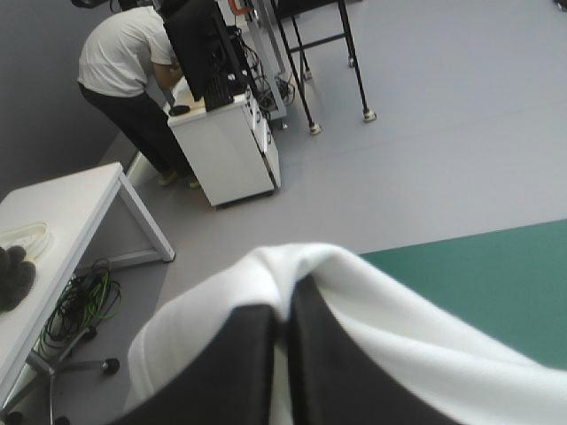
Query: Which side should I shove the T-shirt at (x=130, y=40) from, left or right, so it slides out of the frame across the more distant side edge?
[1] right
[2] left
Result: 2
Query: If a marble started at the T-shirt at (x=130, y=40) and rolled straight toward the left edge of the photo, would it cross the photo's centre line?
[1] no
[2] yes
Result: 1
